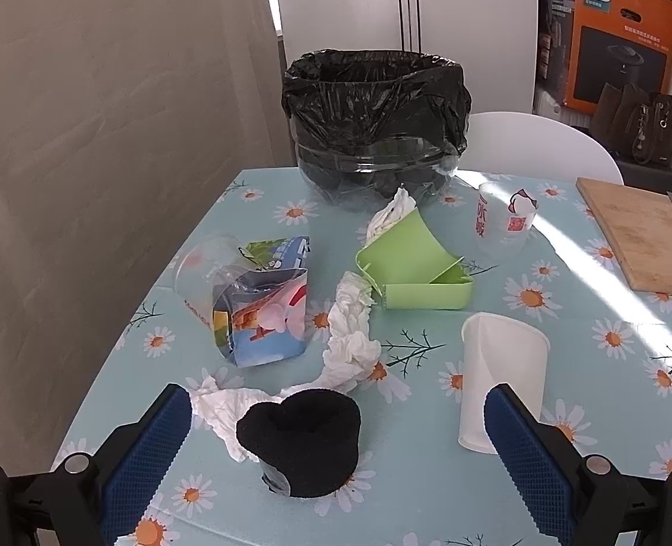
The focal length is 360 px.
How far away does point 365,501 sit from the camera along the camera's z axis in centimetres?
22.1

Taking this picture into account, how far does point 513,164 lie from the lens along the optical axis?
1.922ft

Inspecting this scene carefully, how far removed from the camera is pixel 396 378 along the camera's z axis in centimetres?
29.6

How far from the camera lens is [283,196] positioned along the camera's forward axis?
1.782 ft

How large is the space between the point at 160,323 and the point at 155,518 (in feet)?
0.707

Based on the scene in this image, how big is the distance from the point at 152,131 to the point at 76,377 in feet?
1.650

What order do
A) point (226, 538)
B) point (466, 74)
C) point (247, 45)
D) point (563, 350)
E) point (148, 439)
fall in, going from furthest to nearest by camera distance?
point (466, 74), point (247, 45), point (563, 350), point (226, 538), point (148, 439)

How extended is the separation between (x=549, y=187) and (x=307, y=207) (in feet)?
1.273

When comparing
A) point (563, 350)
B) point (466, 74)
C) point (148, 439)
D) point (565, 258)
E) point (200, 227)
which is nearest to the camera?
point (148, 439)

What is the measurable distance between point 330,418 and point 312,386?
2.65 inches

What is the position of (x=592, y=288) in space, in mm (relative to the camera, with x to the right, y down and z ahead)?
(292, 16, 340)

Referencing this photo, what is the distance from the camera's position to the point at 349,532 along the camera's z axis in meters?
0.204

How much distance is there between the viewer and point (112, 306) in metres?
0.584

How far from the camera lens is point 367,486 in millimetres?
229

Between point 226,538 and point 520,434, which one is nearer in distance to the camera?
point 520,434

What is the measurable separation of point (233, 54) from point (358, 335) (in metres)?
0.981

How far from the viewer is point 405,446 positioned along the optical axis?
0.818 feet

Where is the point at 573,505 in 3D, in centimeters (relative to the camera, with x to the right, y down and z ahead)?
(5.1, 4.9, 5.3)

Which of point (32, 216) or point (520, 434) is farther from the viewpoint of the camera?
point (32, 216)

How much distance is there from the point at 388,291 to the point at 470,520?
0.653 ft

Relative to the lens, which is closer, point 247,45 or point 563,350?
point 563,350

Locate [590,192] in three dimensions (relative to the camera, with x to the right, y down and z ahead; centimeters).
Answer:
(39.9, -13.0, 46.0)

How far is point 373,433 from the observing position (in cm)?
26.1
